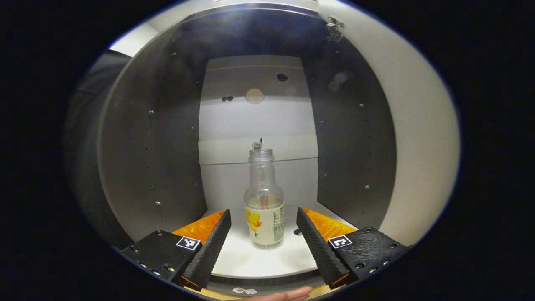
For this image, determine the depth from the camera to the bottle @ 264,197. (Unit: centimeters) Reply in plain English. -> In camera coordinates, the bottle @ 264,197 has a depth of 18.5 cm.
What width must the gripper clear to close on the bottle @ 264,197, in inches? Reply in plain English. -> The bottle @ 264,197 is roughly 2.3 in across.
